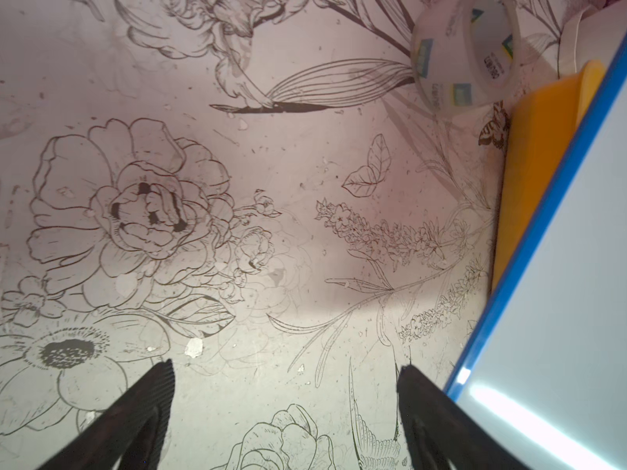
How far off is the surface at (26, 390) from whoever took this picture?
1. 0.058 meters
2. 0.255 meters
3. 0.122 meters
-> 3
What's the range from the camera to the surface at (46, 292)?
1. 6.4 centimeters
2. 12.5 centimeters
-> 2
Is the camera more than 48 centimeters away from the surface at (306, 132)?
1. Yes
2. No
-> 2
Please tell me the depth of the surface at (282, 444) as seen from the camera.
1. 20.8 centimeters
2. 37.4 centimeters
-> 1
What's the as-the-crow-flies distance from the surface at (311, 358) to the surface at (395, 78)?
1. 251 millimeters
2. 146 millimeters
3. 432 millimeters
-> 1
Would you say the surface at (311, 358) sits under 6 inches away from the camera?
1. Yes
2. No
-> 2
